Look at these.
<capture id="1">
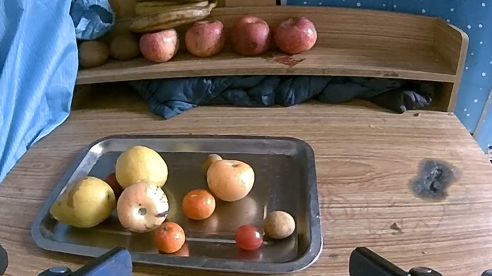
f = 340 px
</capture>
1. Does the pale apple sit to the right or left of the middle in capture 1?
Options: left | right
left
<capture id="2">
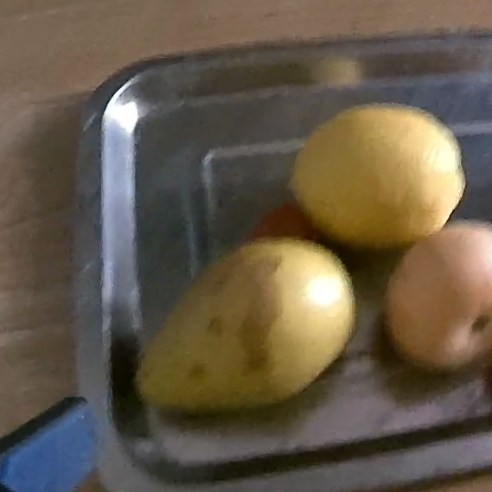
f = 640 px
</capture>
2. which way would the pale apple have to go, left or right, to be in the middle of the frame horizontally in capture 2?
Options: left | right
left
